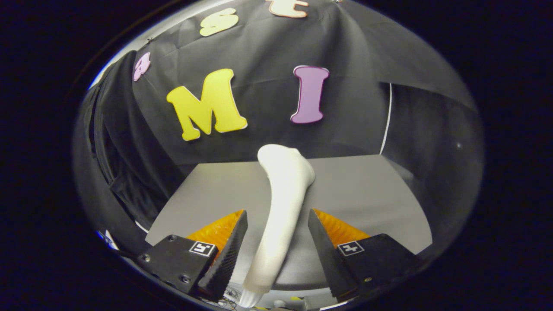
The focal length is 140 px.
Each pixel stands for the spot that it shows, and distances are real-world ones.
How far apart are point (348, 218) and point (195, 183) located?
32.6 cm

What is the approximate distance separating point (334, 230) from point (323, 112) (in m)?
0.57

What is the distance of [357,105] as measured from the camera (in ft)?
1.67

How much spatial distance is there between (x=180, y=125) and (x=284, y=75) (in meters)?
0.65

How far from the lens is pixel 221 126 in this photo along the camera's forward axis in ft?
2.08

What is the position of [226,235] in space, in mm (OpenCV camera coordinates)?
(-43, 71, 88)

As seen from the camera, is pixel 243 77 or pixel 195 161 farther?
pixel 195 161

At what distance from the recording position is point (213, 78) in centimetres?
46.2

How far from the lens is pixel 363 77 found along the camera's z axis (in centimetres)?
41.9

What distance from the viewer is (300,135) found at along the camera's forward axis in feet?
2.12

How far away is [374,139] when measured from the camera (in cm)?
60.8

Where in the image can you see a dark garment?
[117, 142]

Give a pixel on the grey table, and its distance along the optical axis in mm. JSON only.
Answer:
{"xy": [367, 190], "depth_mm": 189}

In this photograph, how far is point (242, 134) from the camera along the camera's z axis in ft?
2.17

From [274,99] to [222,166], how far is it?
37.3 centimetres

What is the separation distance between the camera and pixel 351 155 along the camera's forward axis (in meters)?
0.69

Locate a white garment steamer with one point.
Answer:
(283, 190)

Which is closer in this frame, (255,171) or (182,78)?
(255,171)

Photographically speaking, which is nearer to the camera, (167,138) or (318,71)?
(318,71)

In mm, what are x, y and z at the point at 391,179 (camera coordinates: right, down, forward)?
(205, 48, 193)
